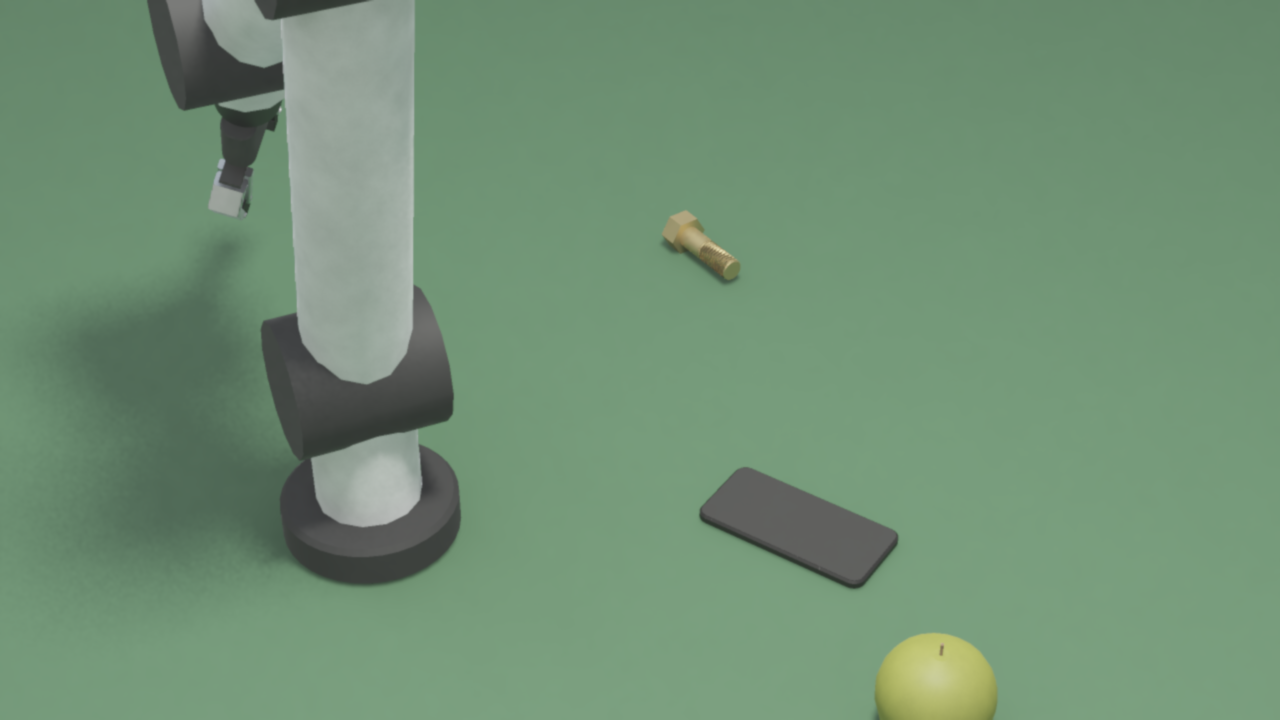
Query: how far the phone @ (799, 527) from the surface at (26, 170)
No need to be exact.
Result: ~3ft
Query: If I'm looking through this camera, how far away is the phone @ (799, 527)? No need to be exact.
Result: ~5ft
Query: I need to know which of the bolt @ (694, 241) and the surface at (499, 511) is farther from the camera.
Result: The bolt @ (694, 241)
Query: how far away is the surface at (754, 483) from the camera in this shot
No need to be exact.
Result: ~5ft
Query: Depth estimate for the surface at (753, 129), please. No need to be exact.
Result: ~7ft
Query: i need the depth for the surface at (311, 305)
No need to be exact.
Result: ~5ft
